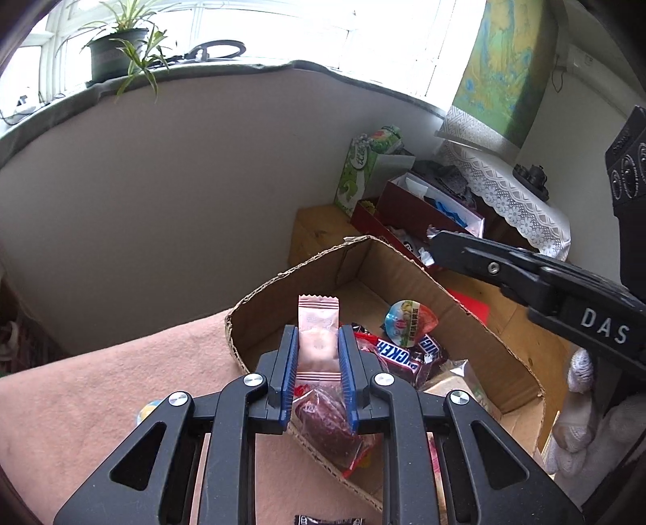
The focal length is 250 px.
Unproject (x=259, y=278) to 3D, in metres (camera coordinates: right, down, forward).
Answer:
(-0.224, 0.038, 0.925)

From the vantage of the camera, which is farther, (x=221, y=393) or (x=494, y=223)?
(x=494, y=223)

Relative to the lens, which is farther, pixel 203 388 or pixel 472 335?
pixel 472 335

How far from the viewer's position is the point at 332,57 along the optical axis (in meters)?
1.081

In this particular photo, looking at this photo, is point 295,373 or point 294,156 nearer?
point 295,373

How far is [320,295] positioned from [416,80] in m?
2.081

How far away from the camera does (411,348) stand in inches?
8.09

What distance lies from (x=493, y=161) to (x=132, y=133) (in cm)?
139.3

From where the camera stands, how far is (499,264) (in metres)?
0.084

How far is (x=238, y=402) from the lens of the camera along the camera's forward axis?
0.067m

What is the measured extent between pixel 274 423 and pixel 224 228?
675mm

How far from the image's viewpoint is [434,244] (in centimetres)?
11.9

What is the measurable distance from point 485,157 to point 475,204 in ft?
1.214

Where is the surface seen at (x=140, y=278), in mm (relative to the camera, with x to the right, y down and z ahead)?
(-522, 28, 594)

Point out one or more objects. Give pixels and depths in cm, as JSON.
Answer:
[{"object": "cardboard box", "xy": [424, 278], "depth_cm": 21.7}, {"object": "pink wafer packet", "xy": [318, 323], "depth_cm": 13.0}]

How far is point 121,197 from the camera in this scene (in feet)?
1.361

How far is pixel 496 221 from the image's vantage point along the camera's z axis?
3.419 feet

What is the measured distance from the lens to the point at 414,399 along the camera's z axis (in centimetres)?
6.7
